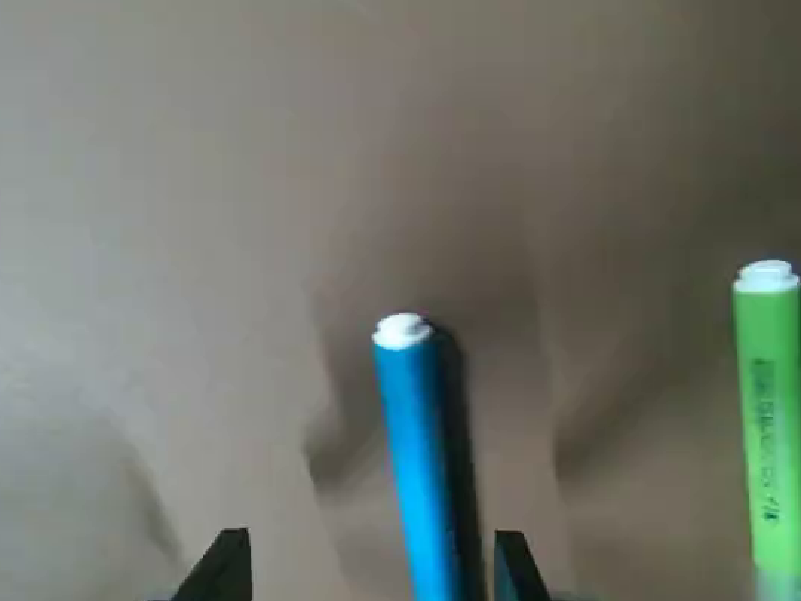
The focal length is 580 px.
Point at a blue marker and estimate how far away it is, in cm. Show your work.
Position in the image: (422, 478)
Endpoints: (401, 510), (449, 504)
Size in pixels = sqrt((449 - 401)**2 + (510 - 504)**2) = 48 px
True size ~ 1.4 cm
Distance from the camera = focal length * true size / size in pixels = 580 * 1.4 / 48 = 16.9 cm
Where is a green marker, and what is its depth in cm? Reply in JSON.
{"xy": [770, 450], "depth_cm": 16.4}
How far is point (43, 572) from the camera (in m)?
0.18
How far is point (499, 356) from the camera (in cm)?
16.1
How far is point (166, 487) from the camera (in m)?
0.17
